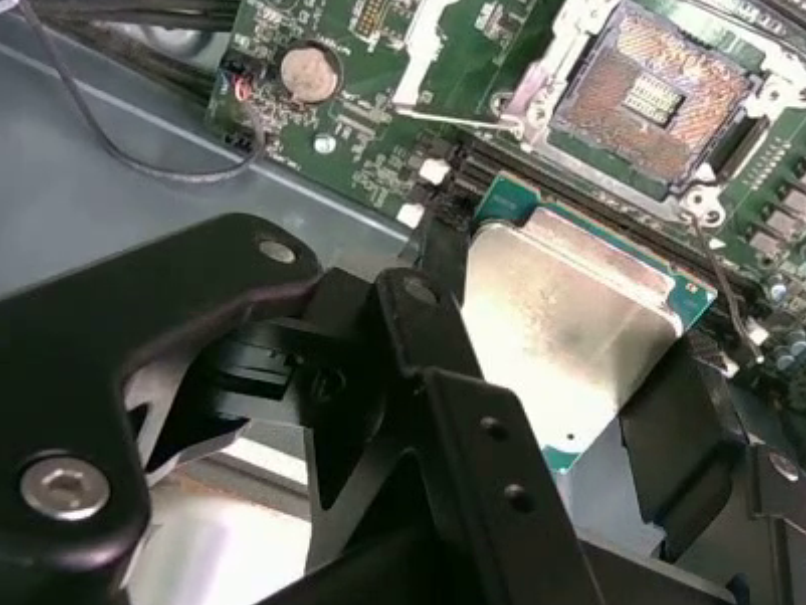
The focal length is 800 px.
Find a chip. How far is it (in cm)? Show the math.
Pixel: (654, 97)
Edge pixels: (586, 61), (718, 134)
Apparent size = √((718 − 586)² + (134 − 61)²) = 151 px
Physical size ≈ 5.6 cm
Depth = focal length × physical size / apparent size = 800 × 5.6 / 151 = 29.7 cm
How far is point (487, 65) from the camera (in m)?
0.284
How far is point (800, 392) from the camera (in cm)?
36.6
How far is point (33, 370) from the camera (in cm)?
7.1
